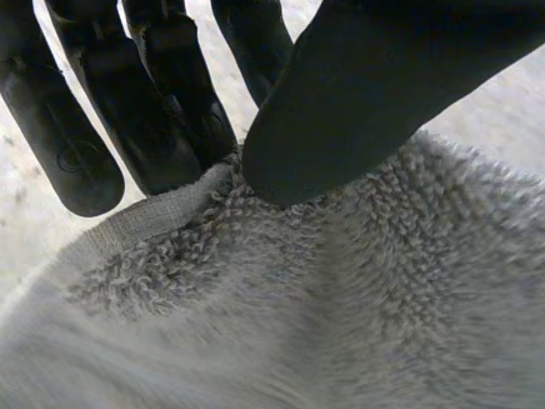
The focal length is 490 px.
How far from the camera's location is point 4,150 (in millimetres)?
615

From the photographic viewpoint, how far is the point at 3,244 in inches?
22.10

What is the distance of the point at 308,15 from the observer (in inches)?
31.20

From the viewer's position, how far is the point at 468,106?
29.42 inches

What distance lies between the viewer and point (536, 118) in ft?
2.47

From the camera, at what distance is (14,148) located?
619 millimetres

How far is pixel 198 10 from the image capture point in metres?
0.78

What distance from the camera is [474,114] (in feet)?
2.44
